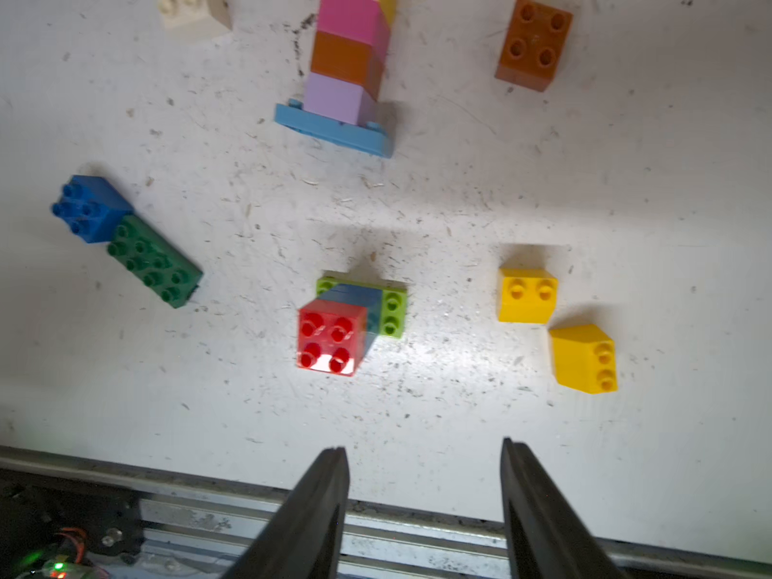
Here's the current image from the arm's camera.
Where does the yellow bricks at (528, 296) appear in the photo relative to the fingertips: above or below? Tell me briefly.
The yellow bricks at (528, 296) appears above the fingertips in the photo.
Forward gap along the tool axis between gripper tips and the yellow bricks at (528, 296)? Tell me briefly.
Approx. 11.1 centimetres.
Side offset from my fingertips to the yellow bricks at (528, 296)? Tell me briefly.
Just about 6.5 centimetres right.
